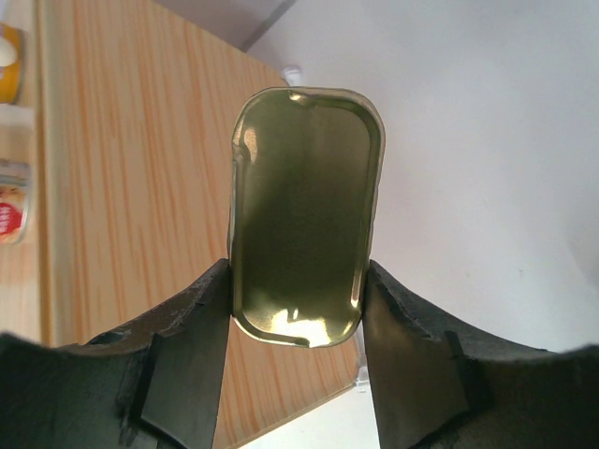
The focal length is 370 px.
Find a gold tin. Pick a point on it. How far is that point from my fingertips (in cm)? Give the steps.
Where the fingertips would meet: at (297, 265), depth ≈ 14.9 cm
Gold tin: at (309, 145), depth ≈ 11.7 cm
Ahead = object depth - fingertip depth = 11.7 - 14.9 = -3.2 cm
Right of the fingertips ≈ 0.4 cm
Down from the fingertips ≈ -4.2 cm
Straight-line distance = √(ahead² + right² + down²) = √((-3.2)² + 0.4² + (-4.2)²) = 5.3 cm
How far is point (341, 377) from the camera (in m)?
0.38
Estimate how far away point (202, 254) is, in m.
0.30
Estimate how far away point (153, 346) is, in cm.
6.6
